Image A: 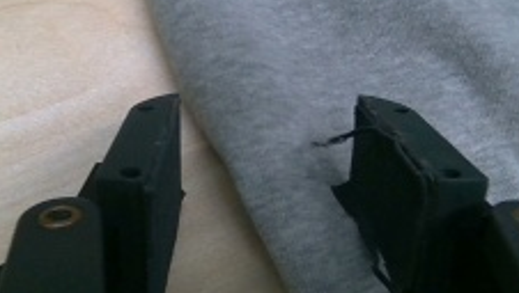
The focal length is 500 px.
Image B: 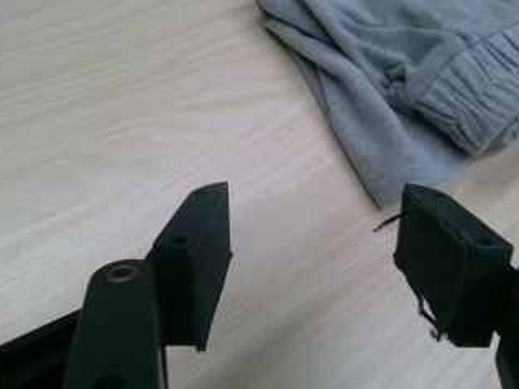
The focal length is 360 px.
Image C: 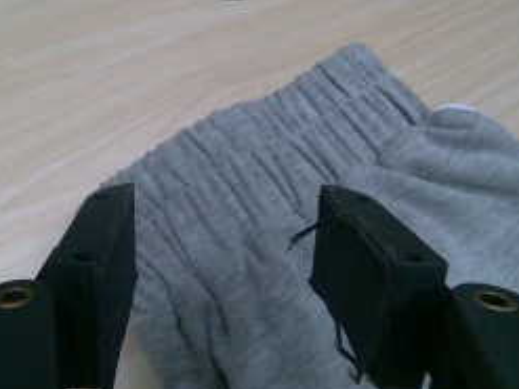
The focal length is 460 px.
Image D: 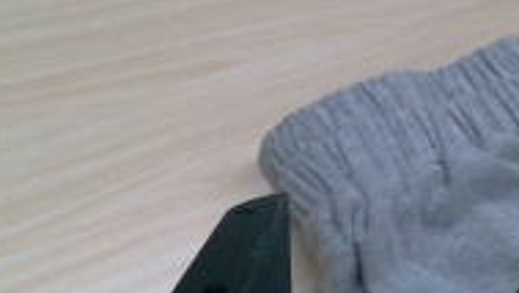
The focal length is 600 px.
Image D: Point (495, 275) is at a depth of 21 cm.
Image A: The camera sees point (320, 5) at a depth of 12 cm.
